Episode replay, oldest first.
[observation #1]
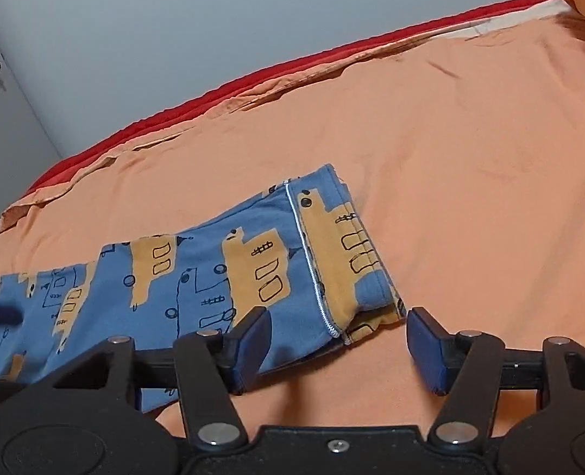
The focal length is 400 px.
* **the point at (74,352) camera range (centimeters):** 25.2
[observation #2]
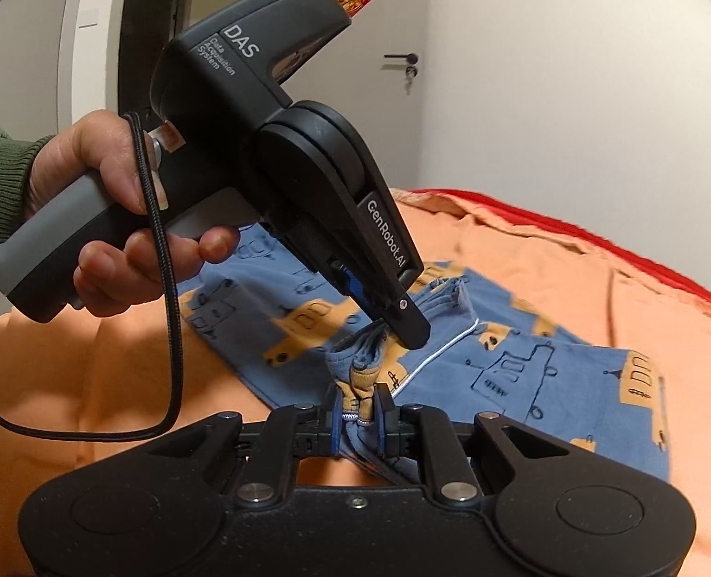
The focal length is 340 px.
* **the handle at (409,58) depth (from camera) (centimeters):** 134.3
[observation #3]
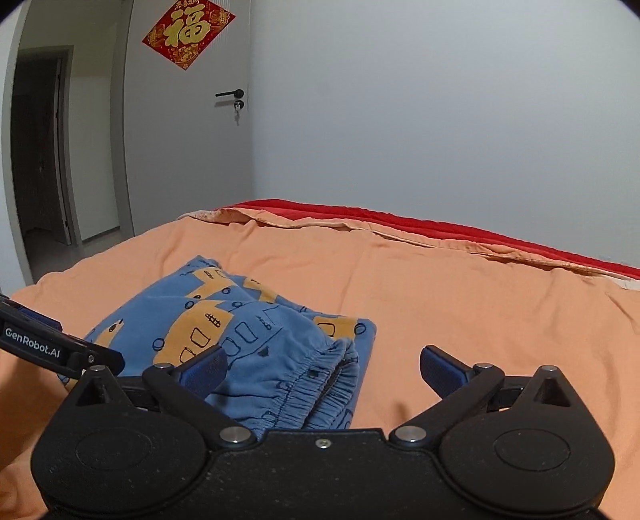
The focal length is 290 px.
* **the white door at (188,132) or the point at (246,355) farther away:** white door at (188,132)
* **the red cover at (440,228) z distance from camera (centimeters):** 56.4
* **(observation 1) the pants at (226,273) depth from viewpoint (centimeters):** 25.1
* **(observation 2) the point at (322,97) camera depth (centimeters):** 154.2
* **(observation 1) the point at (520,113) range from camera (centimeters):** 27.2
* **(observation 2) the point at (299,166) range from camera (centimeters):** 11.3
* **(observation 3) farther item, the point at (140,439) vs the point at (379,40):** point at (379,40)
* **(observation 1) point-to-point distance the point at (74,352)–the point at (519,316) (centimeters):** 27.7
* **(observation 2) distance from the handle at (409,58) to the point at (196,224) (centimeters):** 162.1
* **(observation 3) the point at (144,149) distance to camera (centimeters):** 145.6
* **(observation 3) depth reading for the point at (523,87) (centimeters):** 94.7
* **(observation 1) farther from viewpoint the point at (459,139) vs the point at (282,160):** point at (282,160)
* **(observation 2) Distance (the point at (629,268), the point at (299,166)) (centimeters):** 49.9
